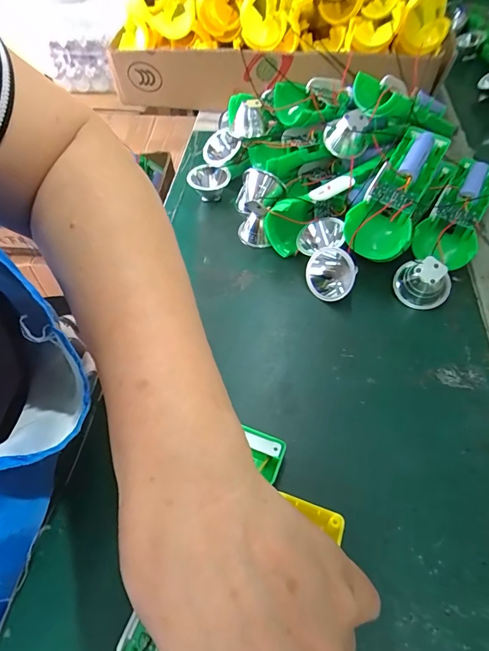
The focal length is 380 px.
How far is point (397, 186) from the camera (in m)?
0.323
